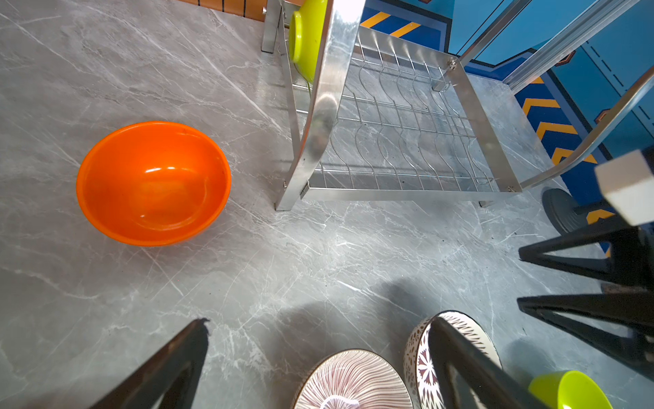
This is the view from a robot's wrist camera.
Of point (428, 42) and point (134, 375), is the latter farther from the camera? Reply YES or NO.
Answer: NO.
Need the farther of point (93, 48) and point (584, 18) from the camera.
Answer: Point (584, 18).
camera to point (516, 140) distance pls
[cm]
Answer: 56.6 cm.
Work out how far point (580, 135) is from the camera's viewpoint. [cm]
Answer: 58.8 cm.
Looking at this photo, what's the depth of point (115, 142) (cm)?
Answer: 19.5 cm.
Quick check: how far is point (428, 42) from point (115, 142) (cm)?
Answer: 63.9 cm.
